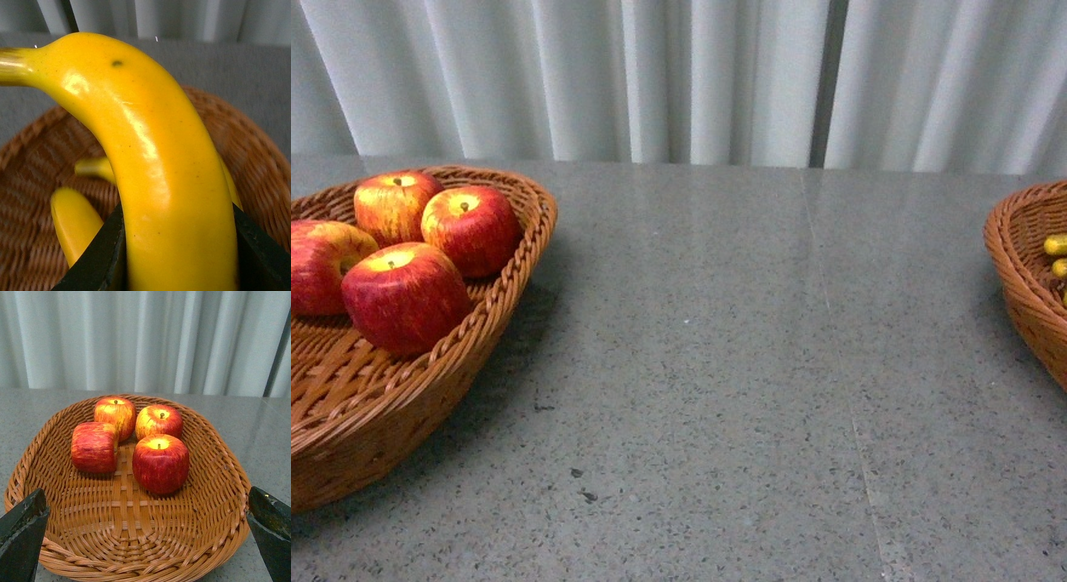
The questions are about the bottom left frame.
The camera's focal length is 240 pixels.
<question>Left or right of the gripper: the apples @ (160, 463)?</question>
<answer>Right.</answer>
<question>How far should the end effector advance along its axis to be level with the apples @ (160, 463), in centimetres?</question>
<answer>13.5 centimetres.</answer>
